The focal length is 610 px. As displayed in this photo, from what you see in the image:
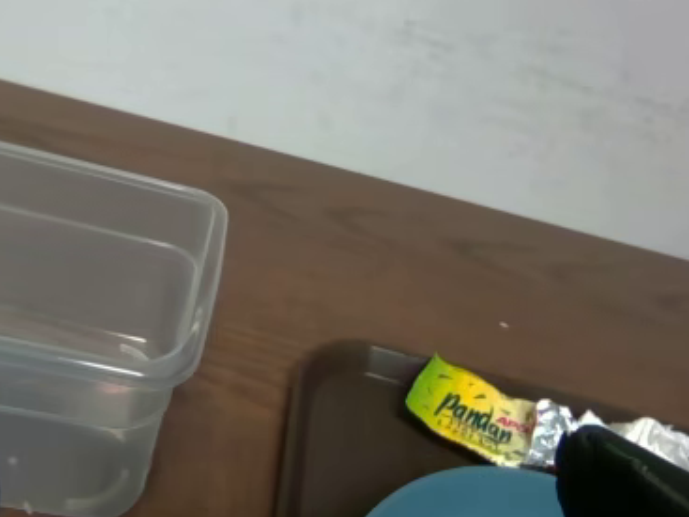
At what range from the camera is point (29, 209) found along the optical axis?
0.288 metres

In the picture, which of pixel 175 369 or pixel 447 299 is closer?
pixel 175 369

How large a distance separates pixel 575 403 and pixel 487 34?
13.01 inches

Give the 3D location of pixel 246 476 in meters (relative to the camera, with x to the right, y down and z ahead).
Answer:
(-0.047, 0.103, 0.286)

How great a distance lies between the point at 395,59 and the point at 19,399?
0.456 metres

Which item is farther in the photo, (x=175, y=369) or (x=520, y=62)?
(x=520, y=62)

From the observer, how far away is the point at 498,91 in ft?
1.918

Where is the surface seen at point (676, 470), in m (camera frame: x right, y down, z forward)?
(0.040, 0.025, 0.079)

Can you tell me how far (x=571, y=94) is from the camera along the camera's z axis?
23.22 inches

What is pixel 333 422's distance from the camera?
0.331 meters

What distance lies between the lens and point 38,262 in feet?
0.995

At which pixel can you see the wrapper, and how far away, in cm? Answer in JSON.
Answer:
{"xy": [487, 414], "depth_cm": 34.5}

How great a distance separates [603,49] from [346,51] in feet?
0.751

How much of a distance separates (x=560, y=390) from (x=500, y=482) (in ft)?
0.530

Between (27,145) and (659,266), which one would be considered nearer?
(27,145)

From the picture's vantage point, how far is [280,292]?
0.414 metres

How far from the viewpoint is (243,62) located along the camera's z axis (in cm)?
56.1

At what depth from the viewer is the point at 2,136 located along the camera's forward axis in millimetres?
475
